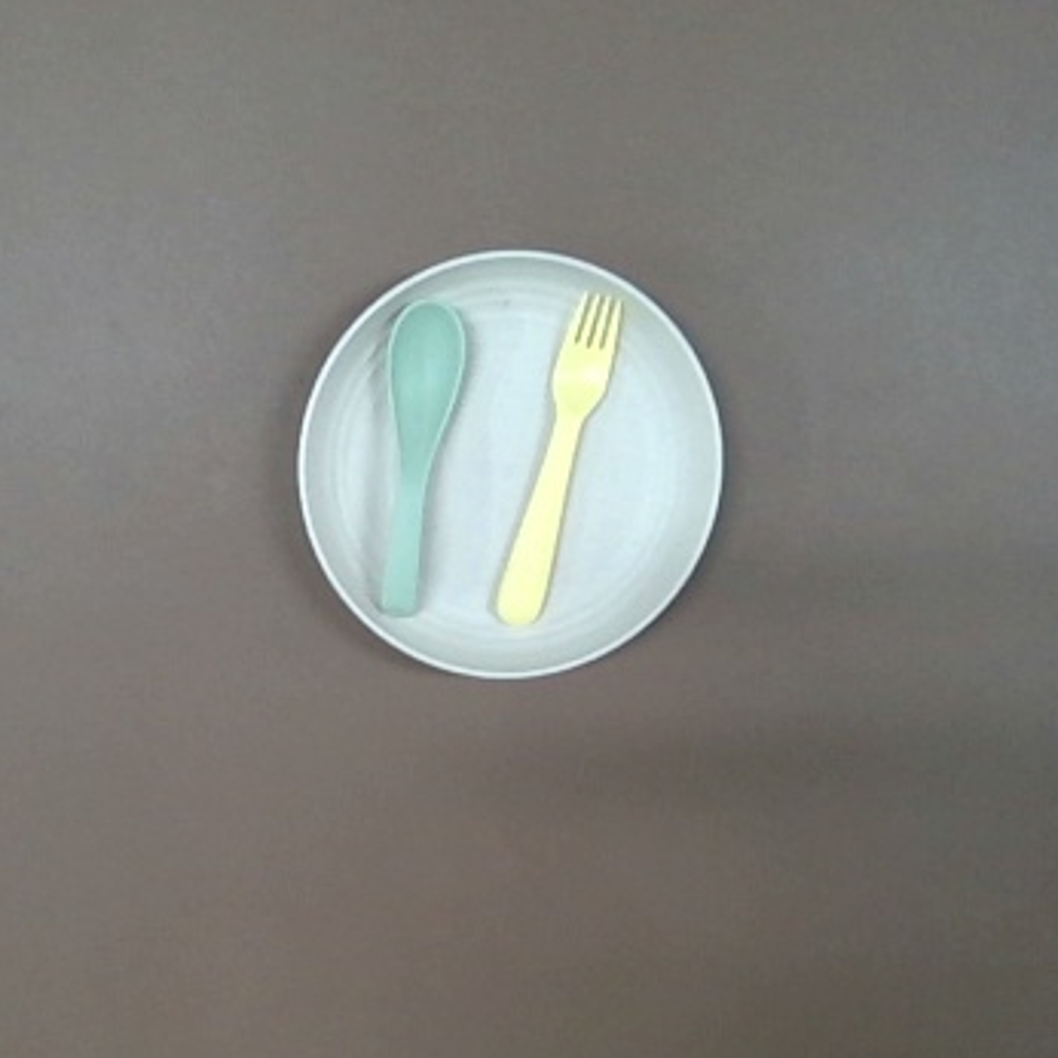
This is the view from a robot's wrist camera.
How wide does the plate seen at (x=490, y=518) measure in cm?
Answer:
20.3 cm
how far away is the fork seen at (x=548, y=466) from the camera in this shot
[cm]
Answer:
57.4 cm
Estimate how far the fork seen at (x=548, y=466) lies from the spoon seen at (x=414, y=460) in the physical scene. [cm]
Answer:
6.5 cm
